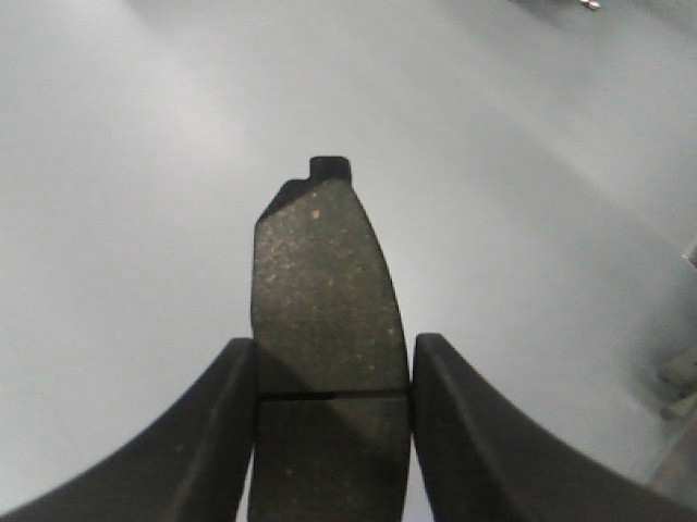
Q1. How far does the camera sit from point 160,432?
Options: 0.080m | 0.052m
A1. 0.080m

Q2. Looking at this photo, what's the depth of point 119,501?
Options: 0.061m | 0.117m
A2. 0.061m

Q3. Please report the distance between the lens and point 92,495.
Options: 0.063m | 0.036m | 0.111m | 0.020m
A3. 0.063m

